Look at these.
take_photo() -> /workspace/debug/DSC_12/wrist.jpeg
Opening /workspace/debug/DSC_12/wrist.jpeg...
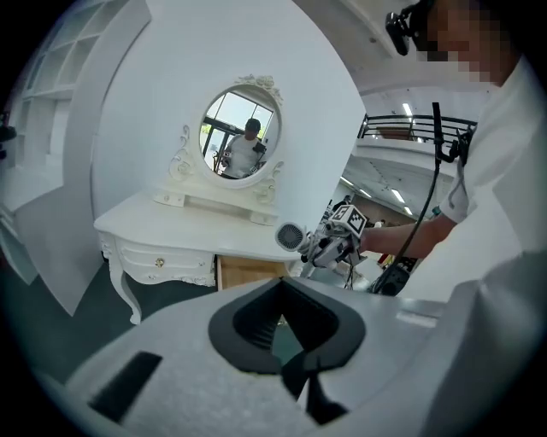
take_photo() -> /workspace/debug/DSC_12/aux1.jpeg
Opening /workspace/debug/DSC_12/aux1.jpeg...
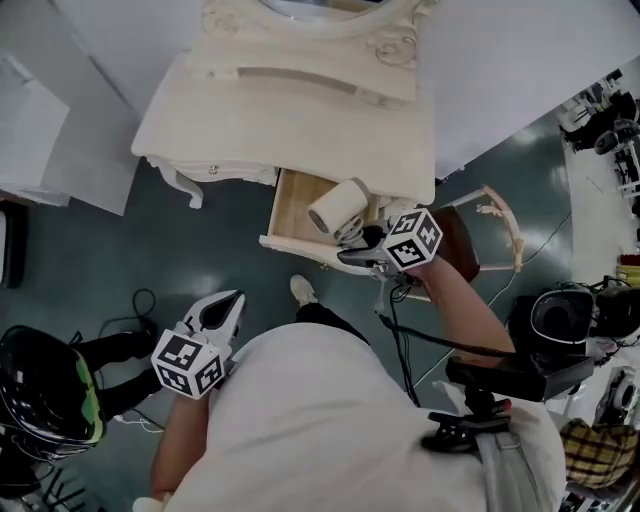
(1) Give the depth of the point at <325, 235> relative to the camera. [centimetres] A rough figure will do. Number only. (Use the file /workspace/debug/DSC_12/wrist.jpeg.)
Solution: 37
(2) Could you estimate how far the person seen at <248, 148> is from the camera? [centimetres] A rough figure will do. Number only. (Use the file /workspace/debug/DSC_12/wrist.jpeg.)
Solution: 76
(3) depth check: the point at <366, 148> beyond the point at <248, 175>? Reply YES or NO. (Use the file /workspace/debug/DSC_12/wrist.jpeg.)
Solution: YES
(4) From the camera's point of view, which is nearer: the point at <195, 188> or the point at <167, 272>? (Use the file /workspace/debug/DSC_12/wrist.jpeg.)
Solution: point at <167, 272>
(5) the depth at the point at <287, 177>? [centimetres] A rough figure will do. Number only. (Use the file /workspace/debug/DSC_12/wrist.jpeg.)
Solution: 90
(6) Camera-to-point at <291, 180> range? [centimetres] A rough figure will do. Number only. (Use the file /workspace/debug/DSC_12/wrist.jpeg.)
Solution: 92
